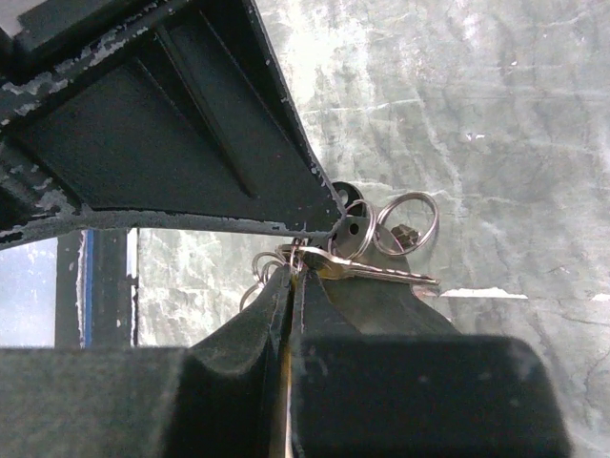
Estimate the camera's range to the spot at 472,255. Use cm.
12.7 centimeters
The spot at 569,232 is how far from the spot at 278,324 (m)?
0.083 meters
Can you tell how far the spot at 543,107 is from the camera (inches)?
4.6 inches
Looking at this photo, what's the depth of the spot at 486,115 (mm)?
126 millimeters
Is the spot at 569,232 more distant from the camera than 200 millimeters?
nope
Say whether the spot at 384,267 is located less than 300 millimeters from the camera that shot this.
yep
